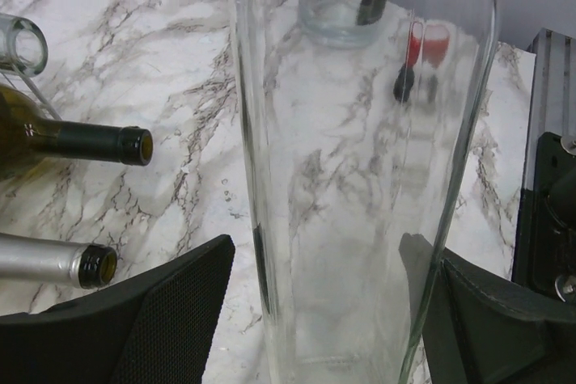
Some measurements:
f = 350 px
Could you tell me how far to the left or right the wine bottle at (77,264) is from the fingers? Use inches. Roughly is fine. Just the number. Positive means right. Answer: -6
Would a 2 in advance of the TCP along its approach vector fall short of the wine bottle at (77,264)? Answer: no
